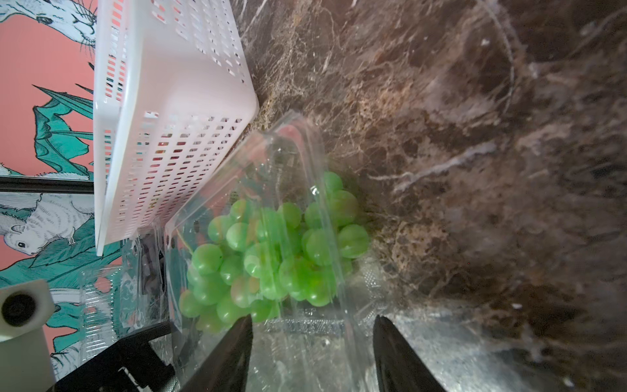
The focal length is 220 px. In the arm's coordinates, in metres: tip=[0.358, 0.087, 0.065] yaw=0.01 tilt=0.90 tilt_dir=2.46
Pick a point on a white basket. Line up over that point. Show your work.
White basket: pixel (175, 98)
Going straight down, the gripper lands at: (373, 295)
Error right in the image ~ -0.097 m
Error up in the image ~ 0.117 m
Image right, in the arm's axes = (cos(yaw), sin(yaw)) = (cos(0.01), sin(0.01)) = (1.000, 0.010)
Image up, in the arm's axes = (-sin(yaw), cos(yaw)) = (-0.010, 1.000)
Move = error right * image right + error up * image up = -0.097 * (1.000, 0.010) + 0.117 * (-0.010, 1.000) = (-0.098, 0.116) m
Target = tip + move = (0.358, 0.087) + (-0.098, 0.116) = (0.260, 0.203) m
Length of the move = sqrt((-0.098)**2 + 0.116**2) = 0.152 m
Lined up to begin with (within 0.02 m)? 0.152 >= 0.02, so no
